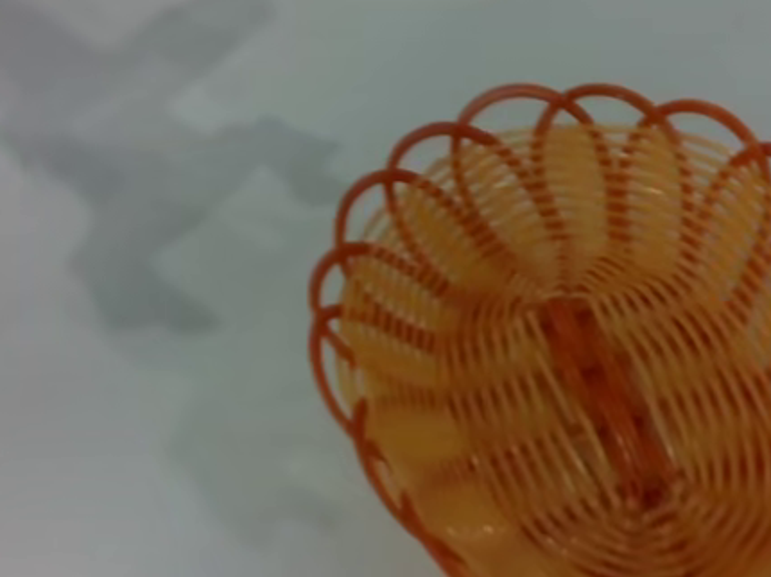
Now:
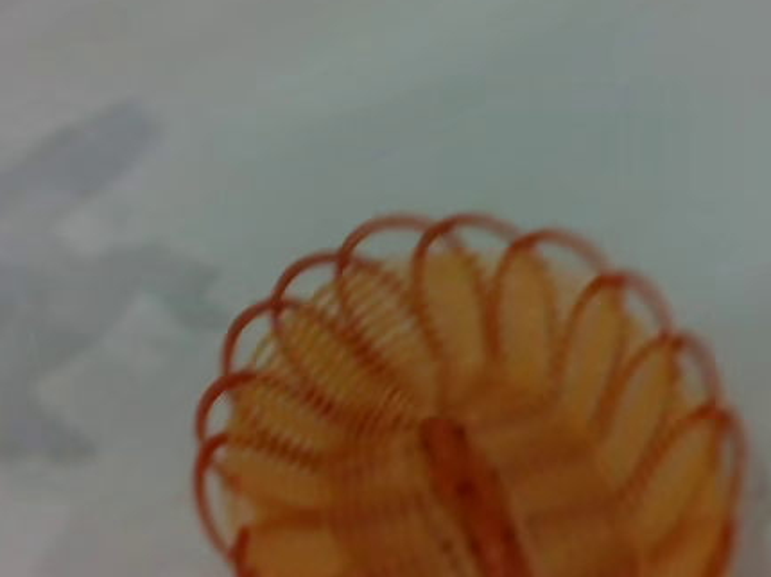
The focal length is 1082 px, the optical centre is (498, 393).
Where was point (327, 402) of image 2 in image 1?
[441, 282]
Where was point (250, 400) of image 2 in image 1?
[363, 273]
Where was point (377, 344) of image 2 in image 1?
[494, 223]
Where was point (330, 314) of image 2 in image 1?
[446, 190]
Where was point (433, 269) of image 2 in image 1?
[555, 144]
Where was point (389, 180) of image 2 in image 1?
[498, 62]
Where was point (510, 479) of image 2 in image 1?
[636, 366]
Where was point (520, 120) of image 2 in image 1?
[640, 0]
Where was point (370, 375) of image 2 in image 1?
[485, 255]
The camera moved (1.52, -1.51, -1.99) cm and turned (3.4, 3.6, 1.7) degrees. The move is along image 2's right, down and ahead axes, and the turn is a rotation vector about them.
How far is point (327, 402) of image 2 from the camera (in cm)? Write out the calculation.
In image 1: (441, 282)
Lens distortion: small
Without the rotation = (441, 282) rotated by (-3.4, -3.6, -1.7) degrees = (371, 349)
Shift in y = 349 - 402 = -53 px
Pixels from centre = 349 - 393 = -44 px
Depth = (focal length × move down - pixels from centre × move ahead) / shift = (1082 × (-1.51) - (-44) × (-1.99)) / (-53) = (-1633.82 - 87.56) / (-53) = -1721.38 / (-53) = 32.5 cm
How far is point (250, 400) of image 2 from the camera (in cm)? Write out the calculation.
In image 1: (363, 273)
Lens distortion: small
Without the rotation = (363, 273) rotated by (-3.4, -3.6, -1.7) degrees = (292, 342)
Shift in y = 342 - 400 = -58 px
Pixels from centre = 342 - 393 = -51 px
Depth = (focal length × move down - pixels from centre × move ahead) / shift = (1082 × (-1.51) - (-51) × (-1.99)) / (-58) = (-1633.82 - 101.49) / (-58) = -1735.31 / (-58) = 29.9 cm
